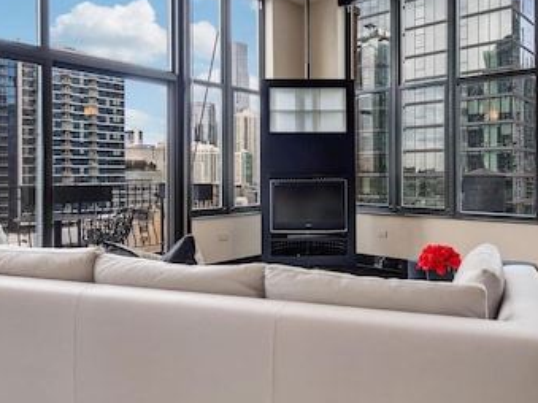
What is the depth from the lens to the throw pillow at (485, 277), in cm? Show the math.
Edge pixels: (487, 243), (487, 318)
Real size across the view ≈ 25.7 cm
Size in pixels = 318 - 243 = 75 px
Focal length ≈ 510 px
Depth = focal length * real size / size in pixels = 510 * 25.7 / 75 = 174.8 cm
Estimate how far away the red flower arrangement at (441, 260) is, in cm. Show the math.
Edge pixels: (416, 260), (461, 260)
Real size across the view ≈ 26.0 cm
Size in pixels = 461 - 416 = 45 px
Depth = focal length * real size / size in pixels = 510 * 26.0 / 45 = 294.7 cm
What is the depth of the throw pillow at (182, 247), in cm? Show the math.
Edge pixels: (162, 258), (198, 258)
Real size across the view ≈ 17.5 cm
Size in pixels = 198 - 162 = 36 px
Depth = focal length * real size / size in pixels = 510 * 17.5 / 36 = 247.9 cm
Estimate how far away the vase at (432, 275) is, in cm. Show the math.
Edge pixels: (406, 269), (455, 274)
Real size across the view ≈ 29.7 cm
Size in pixels = sqrt((455 - 406)^2 + (274 - 269)^2) = 49 px
Depth = focal length * real size / size in pixels = 510 * 29.7 / 49 = 309.1 cm
